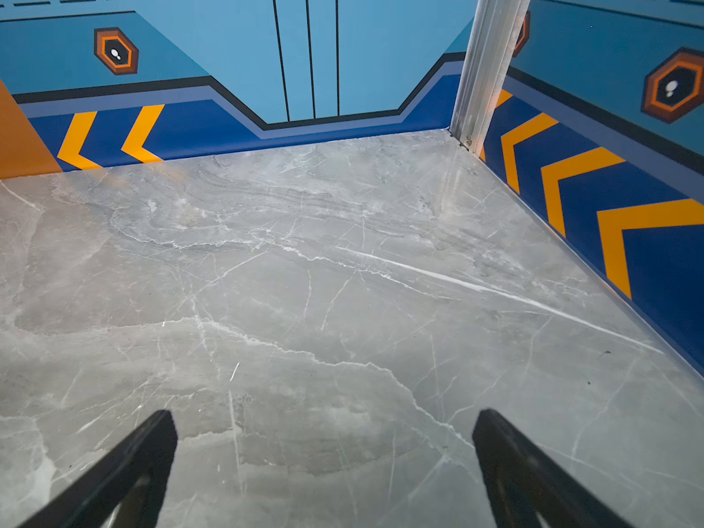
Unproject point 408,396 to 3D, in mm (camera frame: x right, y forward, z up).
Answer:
(33, 187, -76)

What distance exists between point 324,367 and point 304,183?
8.44 inches

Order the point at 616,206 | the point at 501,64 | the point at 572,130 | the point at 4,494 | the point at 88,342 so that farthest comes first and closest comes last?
the point at 501,64
the point at 572,130
the point at 616,206
the point at 88,342
the point at 4,494

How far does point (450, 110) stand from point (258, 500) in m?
0.503

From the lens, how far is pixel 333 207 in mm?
313

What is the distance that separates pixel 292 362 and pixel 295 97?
0.339 m

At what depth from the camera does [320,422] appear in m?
0.172

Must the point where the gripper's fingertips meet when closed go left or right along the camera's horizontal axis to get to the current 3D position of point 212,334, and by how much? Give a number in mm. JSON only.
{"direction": "left", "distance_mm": 92}

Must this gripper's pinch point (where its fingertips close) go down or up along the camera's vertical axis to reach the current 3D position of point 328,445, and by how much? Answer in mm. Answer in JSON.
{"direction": "down", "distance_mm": 45}

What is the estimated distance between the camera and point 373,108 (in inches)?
17.01

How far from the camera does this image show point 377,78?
40.9 cm

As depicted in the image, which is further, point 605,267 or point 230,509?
point 605,267

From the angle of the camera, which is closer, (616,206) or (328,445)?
(328,445)

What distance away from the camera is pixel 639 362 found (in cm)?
20.9

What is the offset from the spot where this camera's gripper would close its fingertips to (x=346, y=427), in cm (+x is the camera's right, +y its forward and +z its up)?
(0.4, 7.7, -3.9)

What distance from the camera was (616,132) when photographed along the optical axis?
0.282 metres

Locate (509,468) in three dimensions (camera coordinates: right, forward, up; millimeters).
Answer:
(41, 83, -51)

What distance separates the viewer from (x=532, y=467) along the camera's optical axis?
0.246ft

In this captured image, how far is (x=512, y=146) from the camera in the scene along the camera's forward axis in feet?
1.331

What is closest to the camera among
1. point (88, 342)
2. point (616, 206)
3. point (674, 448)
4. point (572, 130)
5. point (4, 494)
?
point (4, 494)

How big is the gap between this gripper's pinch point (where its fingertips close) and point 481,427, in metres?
0.048

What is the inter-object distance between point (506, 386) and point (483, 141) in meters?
0.371

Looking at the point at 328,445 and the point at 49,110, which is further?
the point at 49,110

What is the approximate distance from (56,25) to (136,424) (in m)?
0.395

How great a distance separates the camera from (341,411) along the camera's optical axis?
0.177 meters

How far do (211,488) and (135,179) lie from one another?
33.7 centimetres

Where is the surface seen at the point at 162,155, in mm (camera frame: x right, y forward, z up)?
(-265, 391, 141)
